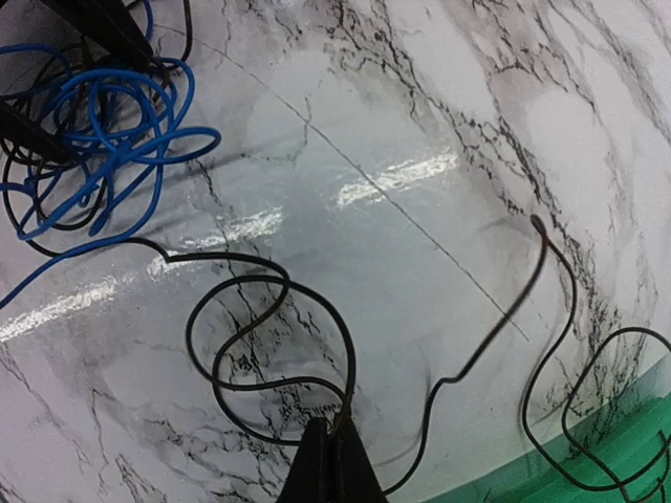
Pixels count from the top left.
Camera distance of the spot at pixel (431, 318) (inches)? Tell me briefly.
Roughly 4.7 inches from the viewpoint.

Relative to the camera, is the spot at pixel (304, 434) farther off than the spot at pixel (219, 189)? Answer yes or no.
No.

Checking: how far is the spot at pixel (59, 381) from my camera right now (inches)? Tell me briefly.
About 4.5 inches.

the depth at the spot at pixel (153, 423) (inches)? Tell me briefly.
4.6 inches, roughly.

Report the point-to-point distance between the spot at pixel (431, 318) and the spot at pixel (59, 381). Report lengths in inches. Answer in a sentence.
That's roughly 5.9 inches.

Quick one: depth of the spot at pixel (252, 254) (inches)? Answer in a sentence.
It's roughly 4.5 inches from the lens.

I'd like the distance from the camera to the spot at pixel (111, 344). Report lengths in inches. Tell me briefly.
4.5 inches.

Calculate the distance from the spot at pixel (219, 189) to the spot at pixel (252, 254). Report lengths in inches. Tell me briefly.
About 0.9 inches.

